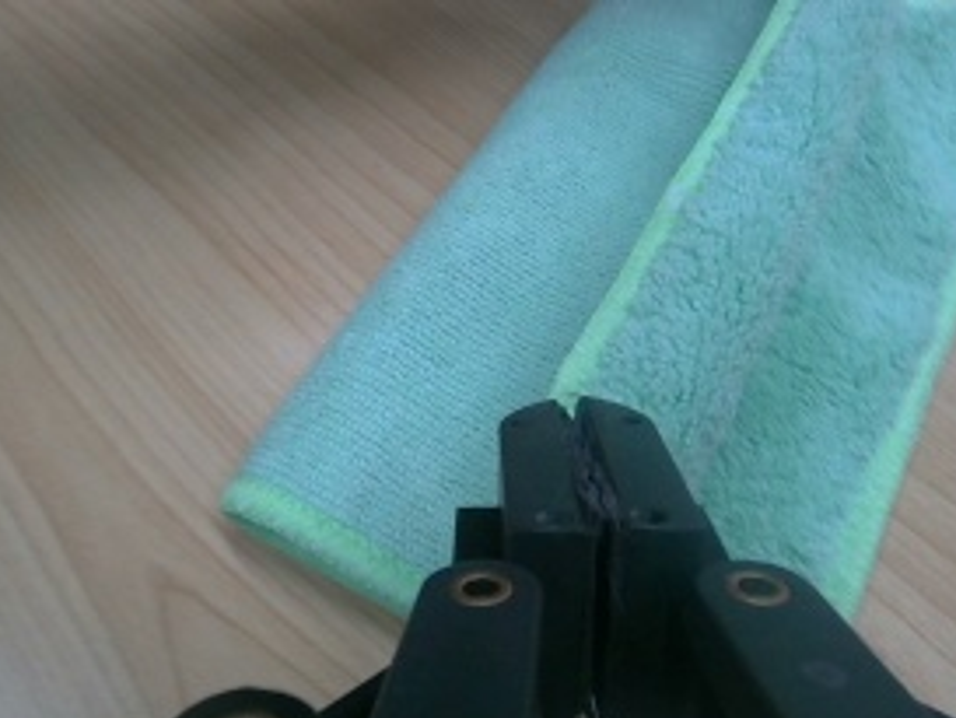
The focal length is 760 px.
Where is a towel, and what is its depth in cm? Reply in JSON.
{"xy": [691, 250], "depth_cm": 16.4}
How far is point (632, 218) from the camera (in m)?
0.20
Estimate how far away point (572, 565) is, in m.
0.08
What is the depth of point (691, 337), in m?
0.15
